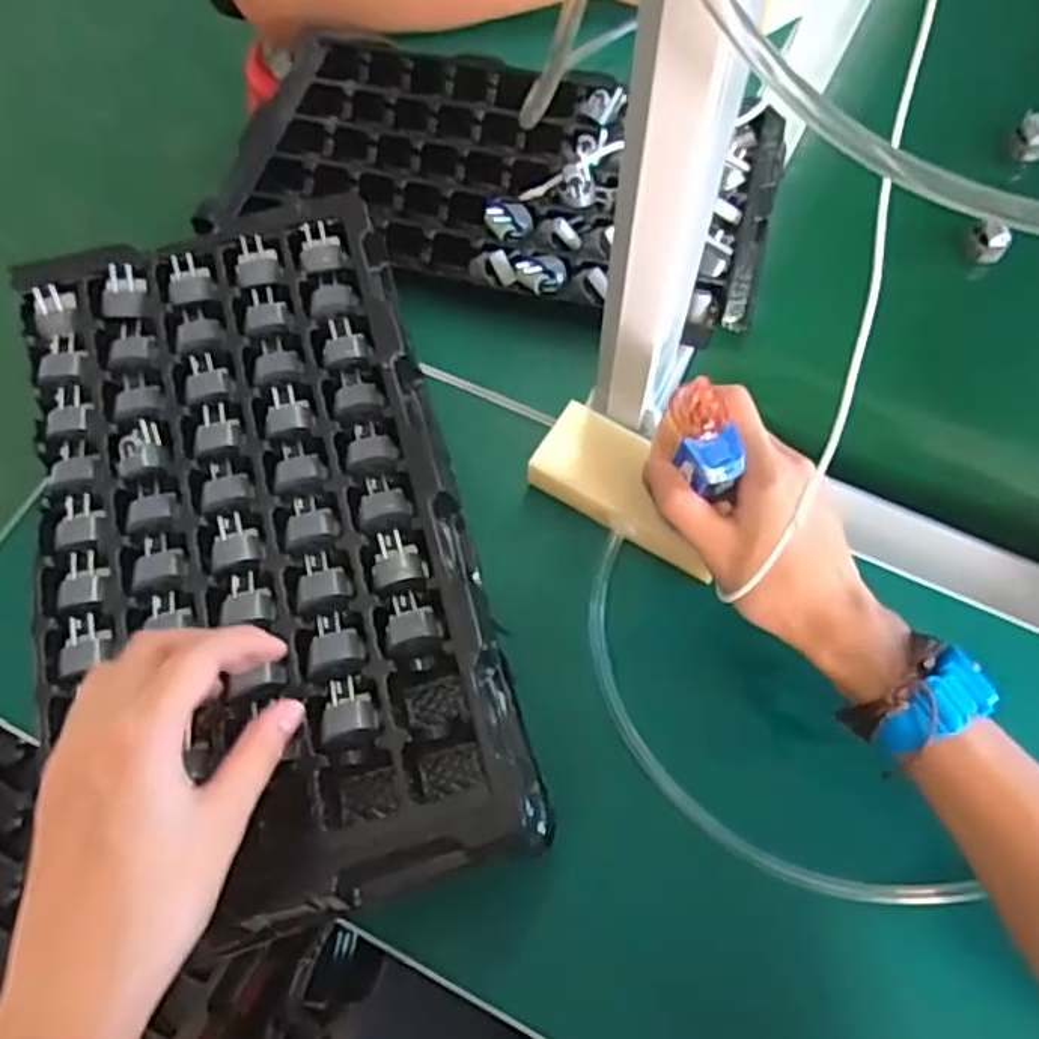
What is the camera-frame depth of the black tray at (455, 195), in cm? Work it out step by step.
Opposite edges: (248, 120), (765, 240)
Actual span across the line of sight ≈ 36.0 cm
Span in pixels = √((765 − 248)² + (240 − 120)²) = 531 px
Focal length ≈ 840 px
Distance from the camera = focal length × actual span ÷ span in pixels = 840 × 36.0 ÷ 531 = 56.9 cm
